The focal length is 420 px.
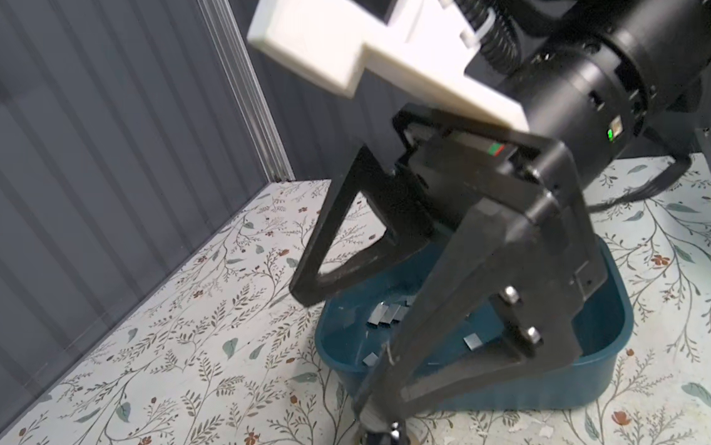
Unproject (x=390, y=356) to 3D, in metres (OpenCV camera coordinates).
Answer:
(0.012, 0.040, 0.132)

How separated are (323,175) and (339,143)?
0.277 ft

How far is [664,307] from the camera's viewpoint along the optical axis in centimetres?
34.9

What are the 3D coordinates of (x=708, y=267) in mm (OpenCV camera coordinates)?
(333, 40, 371)

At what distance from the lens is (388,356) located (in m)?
0.132

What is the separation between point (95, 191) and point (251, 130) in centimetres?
33.6

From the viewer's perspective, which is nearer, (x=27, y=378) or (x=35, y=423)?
(x=35, y=423)

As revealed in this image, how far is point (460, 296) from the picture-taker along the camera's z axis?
0.400ft

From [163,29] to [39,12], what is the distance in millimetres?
176

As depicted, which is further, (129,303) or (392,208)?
(129,303)

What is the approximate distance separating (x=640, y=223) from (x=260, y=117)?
0.682 meters

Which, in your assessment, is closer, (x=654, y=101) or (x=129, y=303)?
(x=654, y=101)

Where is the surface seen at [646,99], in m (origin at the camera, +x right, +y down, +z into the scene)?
(0.114, -0.044, 0.162)

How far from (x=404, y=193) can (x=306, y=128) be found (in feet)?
2.199

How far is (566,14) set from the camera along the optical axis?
0.179m

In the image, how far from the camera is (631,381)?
0.995 feet

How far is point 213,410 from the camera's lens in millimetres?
409

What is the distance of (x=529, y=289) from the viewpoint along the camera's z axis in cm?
12.9

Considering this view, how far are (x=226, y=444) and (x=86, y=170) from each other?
0.422 metres

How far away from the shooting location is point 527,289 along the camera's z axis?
128mm

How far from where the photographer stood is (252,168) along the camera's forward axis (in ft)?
2.909

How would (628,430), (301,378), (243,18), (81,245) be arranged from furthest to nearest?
1. (243,18)
2. (81,245)
3. (301,378)
4. (628,430)

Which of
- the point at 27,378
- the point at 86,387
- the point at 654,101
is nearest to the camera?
the point at 654,101
